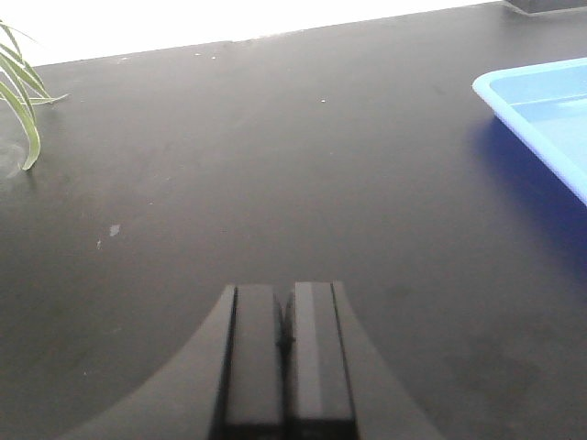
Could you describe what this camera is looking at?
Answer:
The camera looks across a wide, dark surface with a few pale specks on it. A light blue tray-like object is partly in view on the right, and some thin green leaves hang in at the upper left. The gripper's two dark fingers reach in from the bottom edge.
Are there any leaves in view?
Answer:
Yes, at the upper left.
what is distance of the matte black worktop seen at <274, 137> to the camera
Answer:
Depth: 461 mm.
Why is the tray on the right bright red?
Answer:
It isn't red; it's light blue.
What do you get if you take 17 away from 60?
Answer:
Taking 17 away from 60 leaves 43.
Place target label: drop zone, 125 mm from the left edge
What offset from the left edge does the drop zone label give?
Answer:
The label gives 125 mm from the left edge.
